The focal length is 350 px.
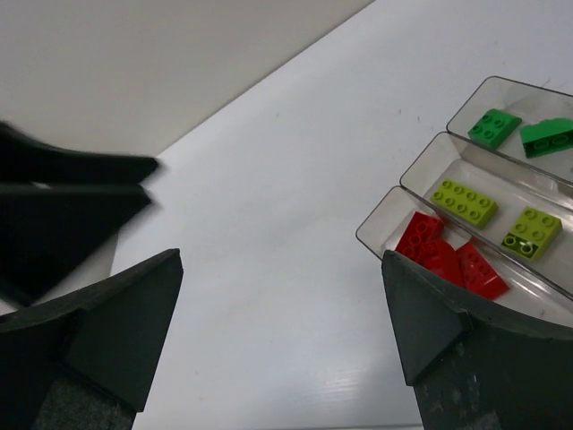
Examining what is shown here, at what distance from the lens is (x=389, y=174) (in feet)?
1.603

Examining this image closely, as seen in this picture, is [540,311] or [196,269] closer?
[540,311]

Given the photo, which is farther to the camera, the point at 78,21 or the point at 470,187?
the point at 78,21

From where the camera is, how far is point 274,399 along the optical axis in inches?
18.24

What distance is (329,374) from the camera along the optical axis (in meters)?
0.429

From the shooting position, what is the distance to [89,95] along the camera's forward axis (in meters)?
0.833

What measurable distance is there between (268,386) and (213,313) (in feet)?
0.575

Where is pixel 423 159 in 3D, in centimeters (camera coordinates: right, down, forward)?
(15.0, -6.1, 40.6)

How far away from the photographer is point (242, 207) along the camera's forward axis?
67.2 cm

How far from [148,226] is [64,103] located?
35.9 cm

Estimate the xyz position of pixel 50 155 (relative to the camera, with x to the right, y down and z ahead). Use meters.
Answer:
(-0.178, -0.042, 0.254)

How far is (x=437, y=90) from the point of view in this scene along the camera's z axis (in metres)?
0.495

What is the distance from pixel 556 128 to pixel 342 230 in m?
0.271

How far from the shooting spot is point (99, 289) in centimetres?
9.7

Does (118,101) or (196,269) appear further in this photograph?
(118,101)

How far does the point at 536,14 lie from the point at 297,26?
0.429m

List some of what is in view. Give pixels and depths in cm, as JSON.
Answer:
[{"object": "tray", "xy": [385, 226], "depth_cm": 43.4}, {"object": "red bricks", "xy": [448, 260], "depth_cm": 36.2}]

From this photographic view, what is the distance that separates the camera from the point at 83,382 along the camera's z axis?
0.082 meters
